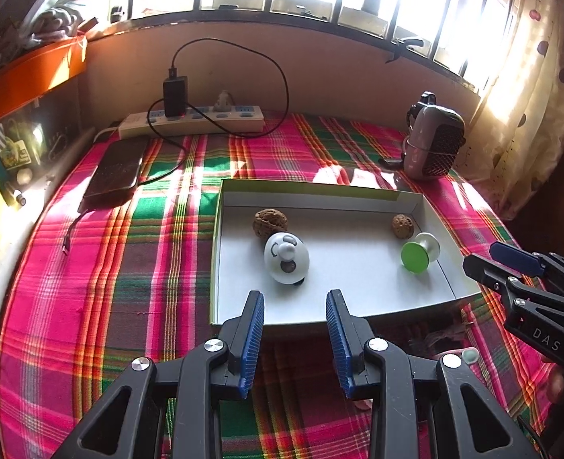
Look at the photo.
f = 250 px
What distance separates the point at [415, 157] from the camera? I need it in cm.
33.9
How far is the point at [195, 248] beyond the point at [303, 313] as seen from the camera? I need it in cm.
3.2
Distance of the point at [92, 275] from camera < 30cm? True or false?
true
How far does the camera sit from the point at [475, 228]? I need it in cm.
31.1
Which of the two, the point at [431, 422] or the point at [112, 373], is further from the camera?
point at [112, 373]
